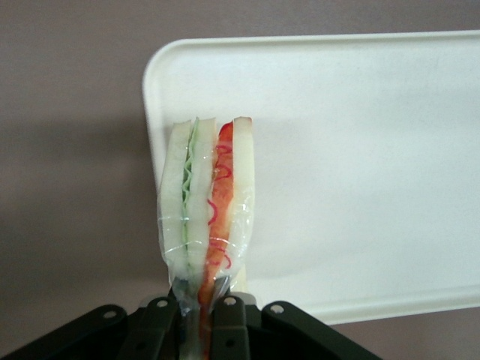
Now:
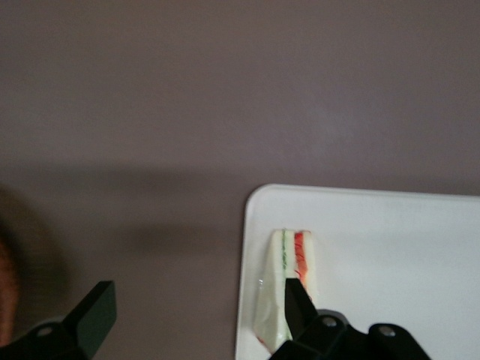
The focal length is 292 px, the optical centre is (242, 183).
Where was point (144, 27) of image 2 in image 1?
out of view
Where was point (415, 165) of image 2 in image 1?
out of view
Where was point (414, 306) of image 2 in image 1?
[421, 215]
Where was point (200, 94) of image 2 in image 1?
out of view
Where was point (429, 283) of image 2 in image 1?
[442, 180]
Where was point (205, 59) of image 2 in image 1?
out of view
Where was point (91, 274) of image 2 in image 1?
out of view
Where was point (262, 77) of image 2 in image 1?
out of view
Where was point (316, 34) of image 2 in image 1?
out of view
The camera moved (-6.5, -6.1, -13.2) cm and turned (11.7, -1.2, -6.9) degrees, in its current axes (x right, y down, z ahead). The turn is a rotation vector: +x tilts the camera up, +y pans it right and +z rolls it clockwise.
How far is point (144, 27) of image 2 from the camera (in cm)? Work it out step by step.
In image 1: out of view, so can't triangulate
Depth ≈ 34.0 cm
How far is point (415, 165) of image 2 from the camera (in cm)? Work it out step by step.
In image 1: out of view, so can't triangulate
Depth ≈ 37.6 cm
